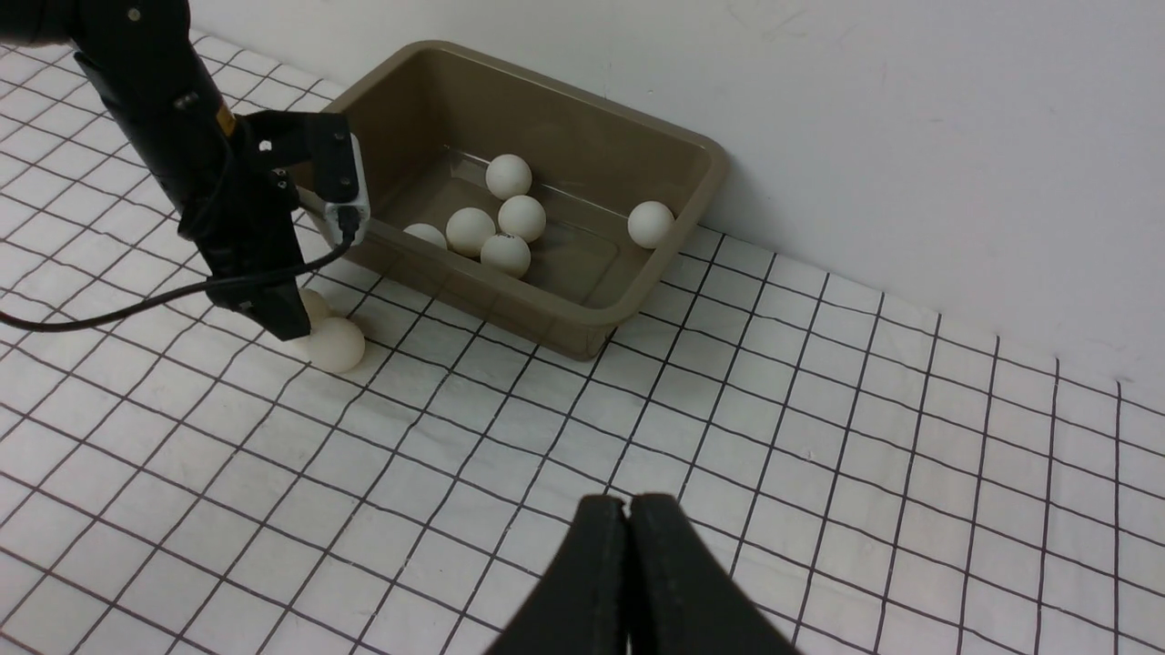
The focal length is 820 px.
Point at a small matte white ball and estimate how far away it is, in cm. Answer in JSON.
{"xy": [507, 174], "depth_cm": 71.0}
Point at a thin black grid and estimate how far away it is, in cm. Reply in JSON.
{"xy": [237, 53], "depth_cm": 84.4}
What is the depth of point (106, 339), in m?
0.61
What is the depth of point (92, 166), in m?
0.73
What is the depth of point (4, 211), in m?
0.69
